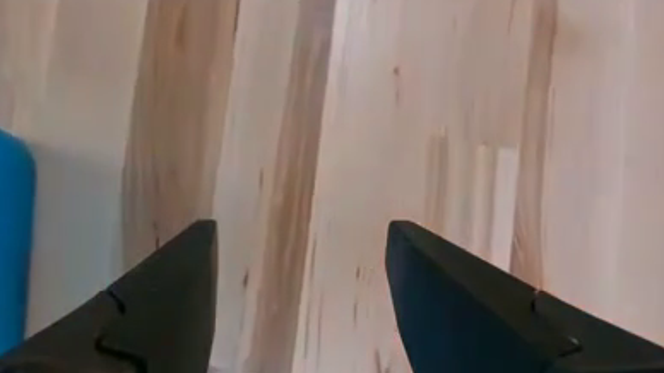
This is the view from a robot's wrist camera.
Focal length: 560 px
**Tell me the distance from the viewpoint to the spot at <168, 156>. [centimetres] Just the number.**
25

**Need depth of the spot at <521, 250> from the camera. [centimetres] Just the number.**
26

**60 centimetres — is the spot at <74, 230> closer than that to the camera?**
Yes

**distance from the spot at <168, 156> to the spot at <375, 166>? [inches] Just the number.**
4

